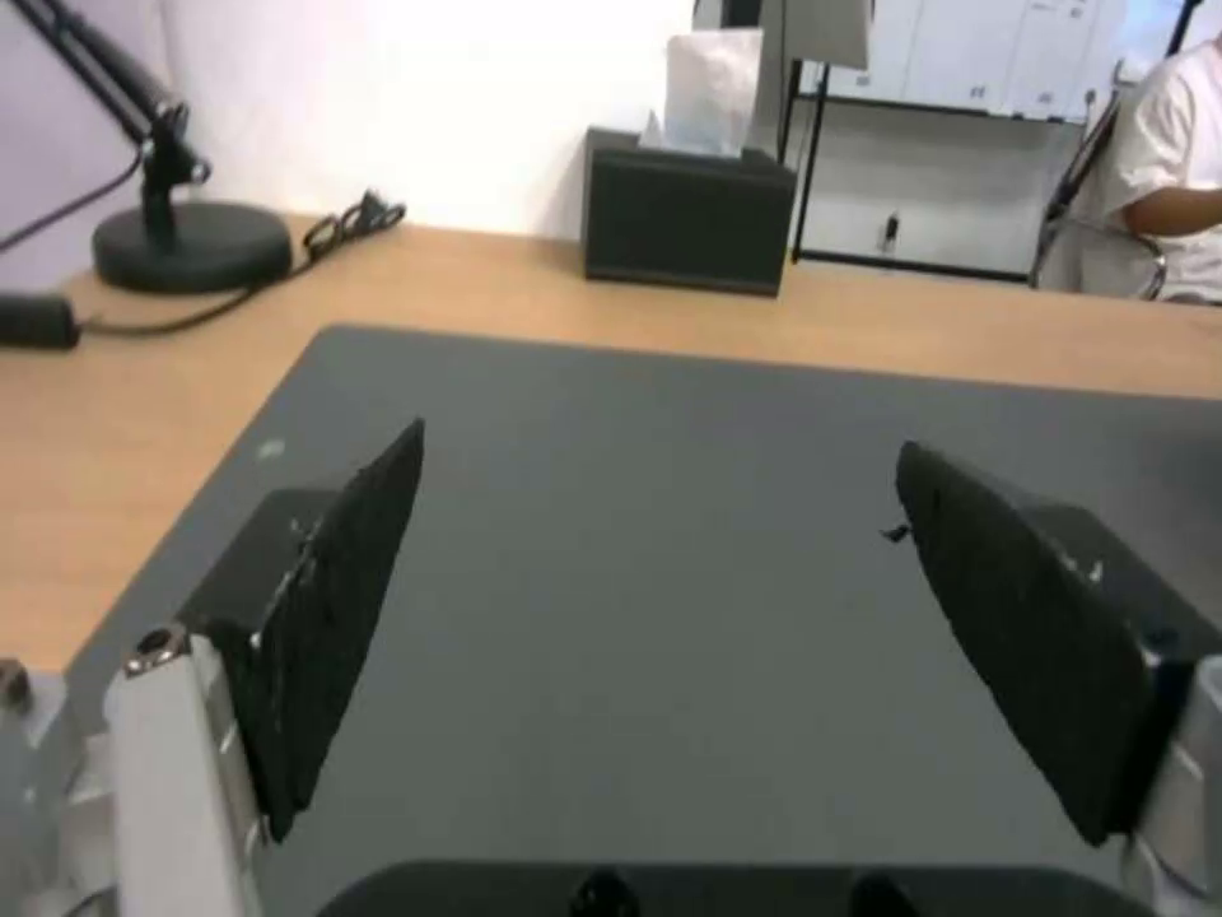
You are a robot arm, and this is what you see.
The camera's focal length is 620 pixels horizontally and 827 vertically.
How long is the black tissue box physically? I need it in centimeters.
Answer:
around 20.8 cm
